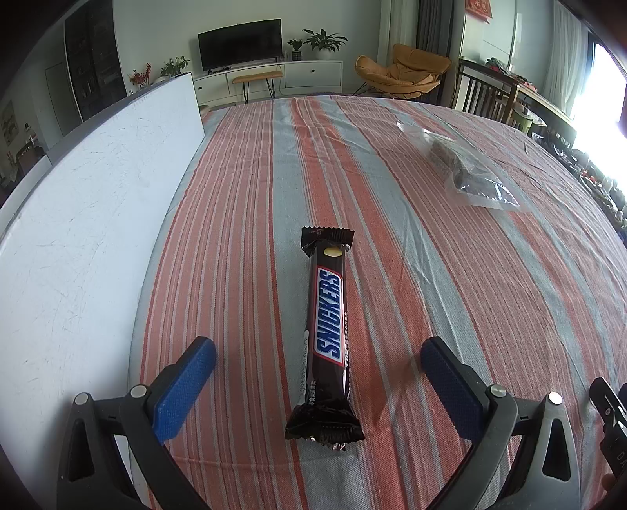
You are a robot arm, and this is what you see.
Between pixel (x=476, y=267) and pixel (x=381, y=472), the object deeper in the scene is pixel (x=476, y=267).
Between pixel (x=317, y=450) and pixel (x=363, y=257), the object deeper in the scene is pixel (x=363, y=257).
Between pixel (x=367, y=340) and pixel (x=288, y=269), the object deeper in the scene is pixel (x=288, y=269).
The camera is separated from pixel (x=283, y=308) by 12.6 centimetres.
